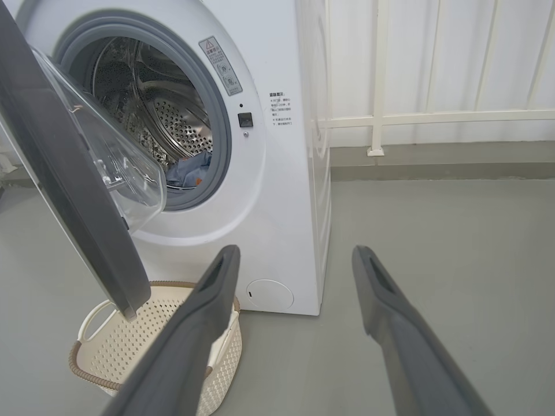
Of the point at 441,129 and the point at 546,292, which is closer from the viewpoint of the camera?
the point at 546,292

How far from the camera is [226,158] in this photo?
0.471 m

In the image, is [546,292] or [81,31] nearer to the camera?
[81,31]

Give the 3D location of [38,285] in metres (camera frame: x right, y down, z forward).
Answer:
(-0.741, 0.239, 0.878)

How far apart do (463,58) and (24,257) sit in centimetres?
175.5

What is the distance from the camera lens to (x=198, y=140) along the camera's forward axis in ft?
2.651

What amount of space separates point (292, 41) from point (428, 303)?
0.591 m

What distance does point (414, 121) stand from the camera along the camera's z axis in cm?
111.1

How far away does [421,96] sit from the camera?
1091 mm

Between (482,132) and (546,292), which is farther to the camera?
(482,132)

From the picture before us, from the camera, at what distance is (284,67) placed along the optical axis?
36.0 centimetres

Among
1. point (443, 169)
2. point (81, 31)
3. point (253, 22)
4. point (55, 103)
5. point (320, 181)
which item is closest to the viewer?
point (55, 103)

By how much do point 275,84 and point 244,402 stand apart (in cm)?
51.9

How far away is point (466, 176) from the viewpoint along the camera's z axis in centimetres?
111.2

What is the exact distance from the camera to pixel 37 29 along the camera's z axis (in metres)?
0.415

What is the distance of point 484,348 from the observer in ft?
1.675

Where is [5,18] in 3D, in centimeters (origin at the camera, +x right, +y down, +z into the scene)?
(-19.0, -13.3, 19.0)

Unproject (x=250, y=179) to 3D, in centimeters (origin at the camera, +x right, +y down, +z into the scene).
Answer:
(-4.6, -4.8, 47.9)

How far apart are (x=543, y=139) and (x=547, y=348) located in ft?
3.418

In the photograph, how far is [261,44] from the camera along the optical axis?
1.155 ft

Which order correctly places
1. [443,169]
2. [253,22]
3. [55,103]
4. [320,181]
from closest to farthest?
[55,103] → [253,22] → [320,181] → [443,169]

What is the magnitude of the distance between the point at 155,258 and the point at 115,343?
0.590ft

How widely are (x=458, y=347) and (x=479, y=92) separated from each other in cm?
94.7
